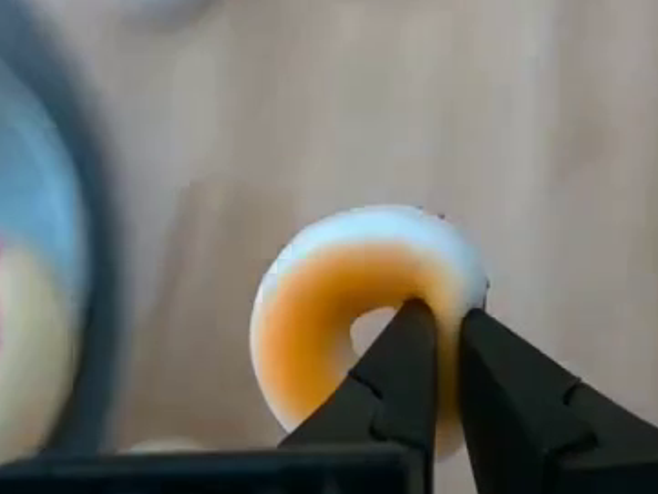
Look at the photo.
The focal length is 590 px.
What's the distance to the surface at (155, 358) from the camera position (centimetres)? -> 21.7 centimetres
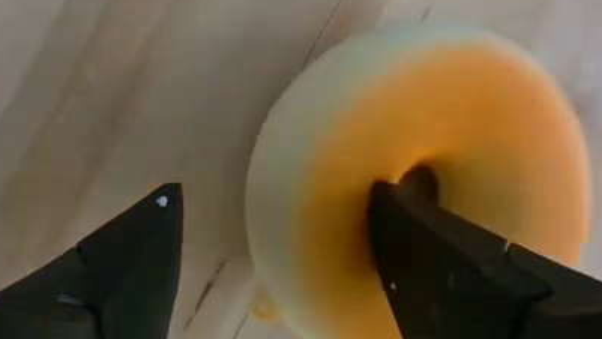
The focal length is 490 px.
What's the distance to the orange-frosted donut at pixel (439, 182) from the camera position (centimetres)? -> 11.8 centimetres
